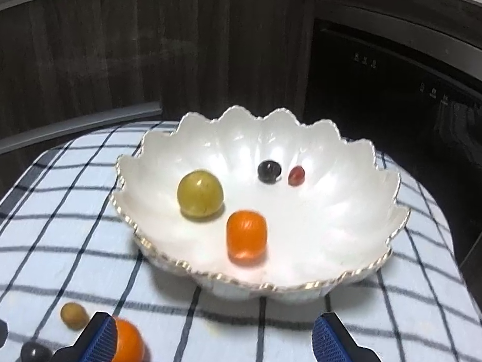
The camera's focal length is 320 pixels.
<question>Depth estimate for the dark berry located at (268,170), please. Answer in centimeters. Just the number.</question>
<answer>37.0</answer>
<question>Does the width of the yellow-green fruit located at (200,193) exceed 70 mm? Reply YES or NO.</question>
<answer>NO.</answer>
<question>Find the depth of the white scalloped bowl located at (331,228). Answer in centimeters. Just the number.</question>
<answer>32.3</answer>
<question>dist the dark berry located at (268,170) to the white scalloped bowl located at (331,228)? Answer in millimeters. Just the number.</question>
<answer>104</answer>
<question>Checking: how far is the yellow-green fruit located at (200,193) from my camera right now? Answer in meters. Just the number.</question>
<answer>0.311</answer>
